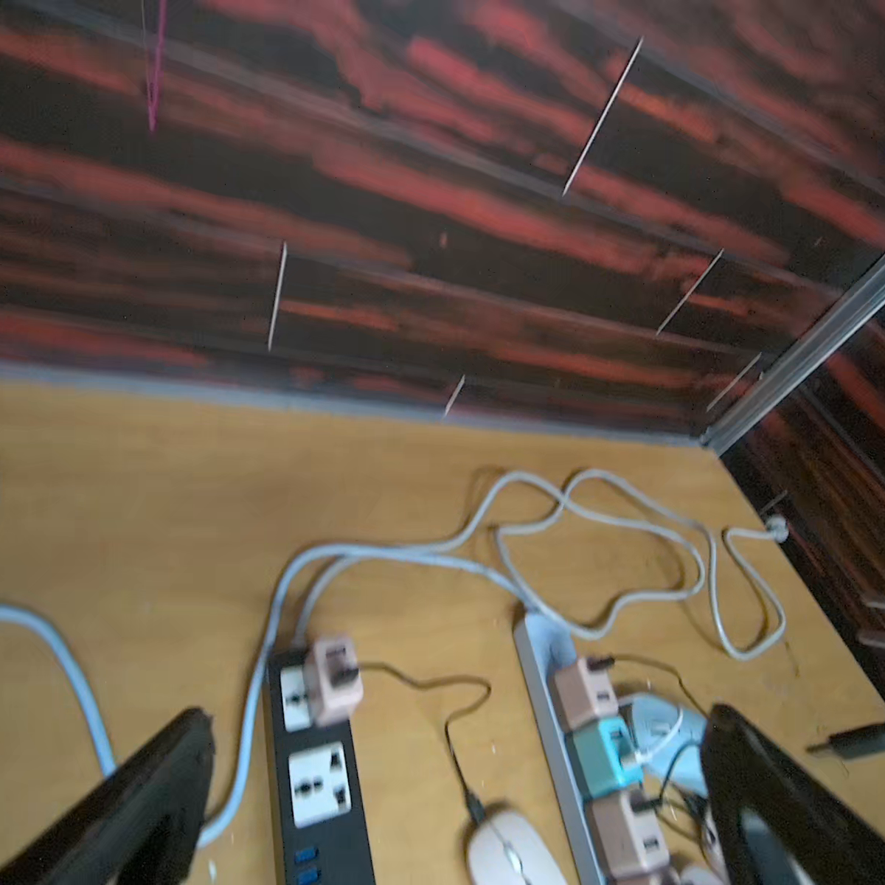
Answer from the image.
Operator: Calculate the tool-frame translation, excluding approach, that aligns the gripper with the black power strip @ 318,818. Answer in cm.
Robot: 7.6 cm left, 22.7 cm down
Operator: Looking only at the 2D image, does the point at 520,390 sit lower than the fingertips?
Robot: No
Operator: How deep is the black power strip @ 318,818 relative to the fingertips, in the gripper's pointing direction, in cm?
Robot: ~10.7 cm
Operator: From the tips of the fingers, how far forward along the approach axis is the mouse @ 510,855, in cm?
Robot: ~11.9 cm
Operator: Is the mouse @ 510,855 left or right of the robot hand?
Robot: Right
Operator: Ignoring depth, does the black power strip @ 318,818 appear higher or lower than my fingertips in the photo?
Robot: Lower
